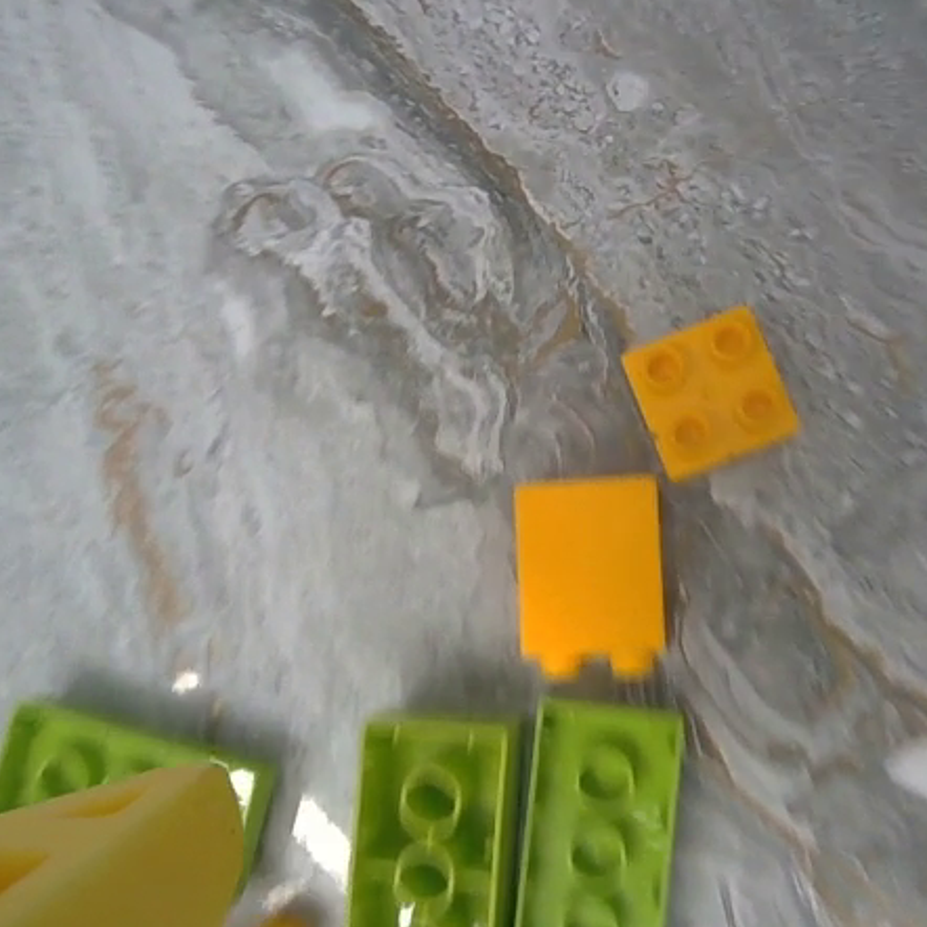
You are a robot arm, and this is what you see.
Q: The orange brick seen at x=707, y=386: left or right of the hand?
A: right
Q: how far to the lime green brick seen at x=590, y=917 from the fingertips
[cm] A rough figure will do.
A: 10
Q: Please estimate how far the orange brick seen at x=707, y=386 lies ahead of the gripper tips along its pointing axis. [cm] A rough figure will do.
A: 11
